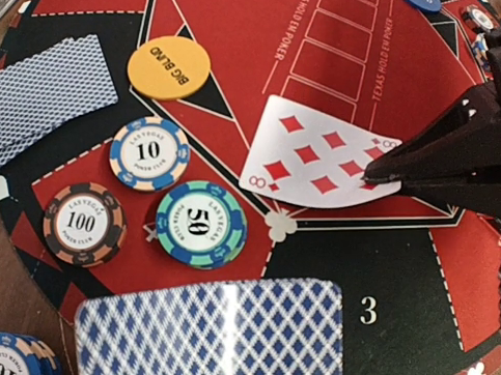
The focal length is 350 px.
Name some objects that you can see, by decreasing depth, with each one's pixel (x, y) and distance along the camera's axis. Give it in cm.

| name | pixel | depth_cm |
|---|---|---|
| blue poker chip | [148, 153] | 16.6 |
| blue poker chip | [200, 224] | 15.8 |
| orange poker chip | [85, 225] | 15.1 |

